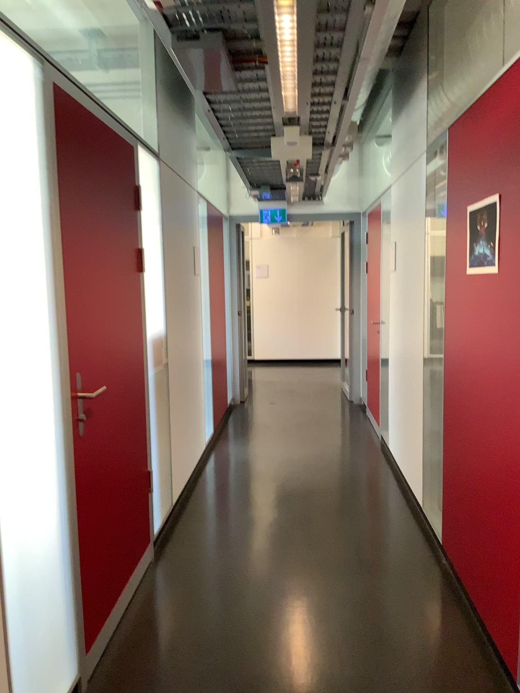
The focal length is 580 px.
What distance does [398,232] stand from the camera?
4.14m

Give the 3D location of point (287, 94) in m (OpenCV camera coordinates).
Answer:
(0.12, -1.11, 2.57)

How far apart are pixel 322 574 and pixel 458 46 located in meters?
2.90

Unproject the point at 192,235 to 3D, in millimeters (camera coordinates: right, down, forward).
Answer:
(-526, -833, 4418)

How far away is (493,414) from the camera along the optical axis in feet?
6.91

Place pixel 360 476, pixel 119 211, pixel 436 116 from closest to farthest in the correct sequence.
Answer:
pixel 119 211 < pixel 436 116 < pixel 360 476

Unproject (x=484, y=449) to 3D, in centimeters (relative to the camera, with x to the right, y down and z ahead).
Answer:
(85, 40, 221)

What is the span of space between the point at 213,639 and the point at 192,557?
0.69 m

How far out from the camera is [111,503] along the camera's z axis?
2.42 m

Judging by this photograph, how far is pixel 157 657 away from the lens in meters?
2.24

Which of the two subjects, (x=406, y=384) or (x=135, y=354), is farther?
(x=406, y=384)

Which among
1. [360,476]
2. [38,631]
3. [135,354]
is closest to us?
[38,631]

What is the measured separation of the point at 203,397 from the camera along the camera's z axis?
15.7 feet

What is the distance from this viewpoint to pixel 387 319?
4.59 m

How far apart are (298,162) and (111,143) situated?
1670mm

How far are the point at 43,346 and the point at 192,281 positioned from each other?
8.77 feet

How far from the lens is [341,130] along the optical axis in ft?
10.9

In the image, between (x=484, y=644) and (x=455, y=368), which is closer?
(x=484, y=644)

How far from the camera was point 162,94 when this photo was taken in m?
4.08

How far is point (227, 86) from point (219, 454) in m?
3.09

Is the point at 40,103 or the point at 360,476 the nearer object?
the point at 40,103

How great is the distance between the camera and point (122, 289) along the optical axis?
8.52 feet

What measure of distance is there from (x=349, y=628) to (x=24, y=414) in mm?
1618
